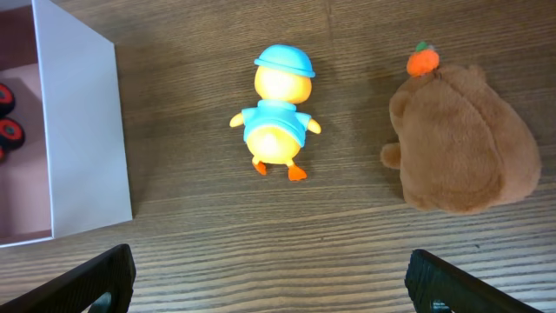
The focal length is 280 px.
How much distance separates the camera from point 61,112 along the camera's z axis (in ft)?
0.712

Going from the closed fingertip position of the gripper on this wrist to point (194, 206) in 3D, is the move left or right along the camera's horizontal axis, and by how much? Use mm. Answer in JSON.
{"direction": "left", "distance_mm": 80}

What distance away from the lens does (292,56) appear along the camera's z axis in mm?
234

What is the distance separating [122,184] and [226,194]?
10.4 cm

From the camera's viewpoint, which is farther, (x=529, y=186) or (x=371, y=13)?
(x=371, y=13)

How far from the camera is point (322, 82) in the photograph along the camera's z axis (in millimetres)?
273

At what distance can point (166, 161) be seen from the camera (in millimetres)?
287

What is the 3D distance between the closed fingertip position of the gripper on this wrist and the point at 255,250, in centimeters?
18.4

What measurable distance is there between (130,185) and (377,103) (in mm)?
260

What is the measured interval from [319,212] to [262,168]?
0.067 meters

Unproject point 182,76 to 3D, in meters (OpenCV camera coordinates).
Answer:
(-0.097, -0.081, 0.291)

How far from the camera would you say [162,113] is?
11.44 inches

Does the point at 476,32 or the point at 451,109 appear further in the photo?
the point at 476,32

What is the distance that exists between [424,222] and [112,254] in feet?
0.825

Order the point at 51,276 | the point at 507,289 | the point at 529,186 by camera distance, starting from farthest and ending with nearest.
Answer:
the point at 51,276 → the point at 507,289 → the point at 529,186

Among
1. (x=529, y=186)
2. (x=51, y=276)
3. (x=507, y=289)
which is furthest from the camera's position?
(x=51, y=276)

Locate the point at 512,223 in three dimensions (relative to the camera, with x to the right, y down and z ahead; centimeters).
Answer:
(20.8, 6.0, 24.4)

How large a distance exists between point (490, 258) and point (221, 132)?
0.883ft

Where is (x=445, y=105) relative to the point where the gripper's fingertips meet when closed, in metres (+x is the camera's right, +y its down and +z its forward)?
(0.114, -0.068, 0.093)

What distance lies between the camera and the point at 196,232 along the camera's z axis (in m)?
0.278

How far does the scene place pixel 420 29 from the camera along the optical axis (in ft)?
0.872

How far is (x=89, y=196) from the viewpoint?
0.234 meters

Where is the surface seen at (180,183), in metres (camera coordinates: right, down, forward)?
(-0.096, 0.028, 0.283)

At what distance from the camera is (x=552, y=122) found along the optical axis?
24.6 cm

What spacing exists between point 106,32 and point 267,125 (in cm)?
22.4

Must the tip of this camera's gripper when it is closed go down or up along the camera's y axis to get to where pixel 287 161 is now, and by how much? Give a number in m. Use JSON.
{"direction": "up", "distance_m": 0.030}

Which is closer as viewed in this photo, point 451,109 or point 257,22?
point 451,109
